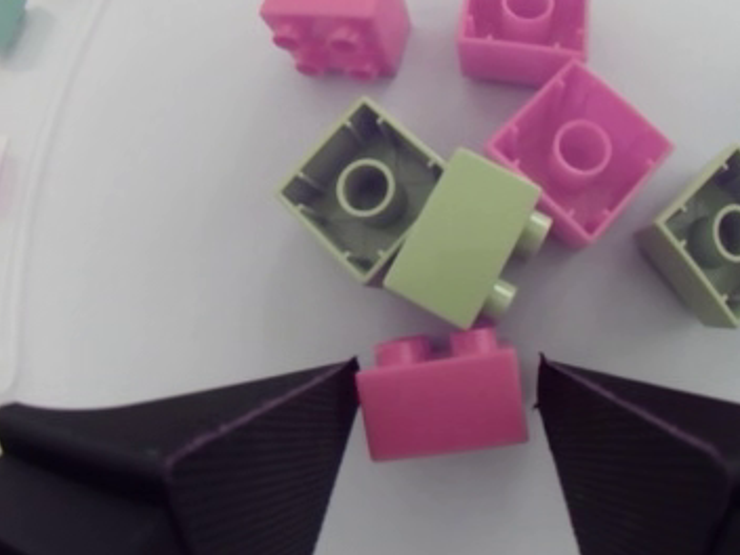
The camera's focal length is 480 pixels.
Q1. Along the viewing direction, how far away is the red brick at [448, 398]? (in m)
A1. The camera is 0.092 metres from the red brick at [448, 398].

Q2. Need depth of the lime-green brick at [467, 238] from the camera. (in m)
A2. 0.090 metres, roughly.

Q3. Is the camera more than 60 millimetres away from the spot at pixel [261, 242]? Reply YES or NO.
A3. YES

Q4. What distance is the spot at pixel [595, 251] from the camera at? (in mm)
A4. It's roughly 111 millimetres from the lens.

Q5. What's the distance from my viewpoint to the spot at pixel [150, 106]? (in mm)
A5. Roughly 149 millimetres.

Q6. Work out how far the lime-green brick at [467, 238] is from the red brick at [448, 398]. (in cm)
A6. It comes to 3.2 centimetres.

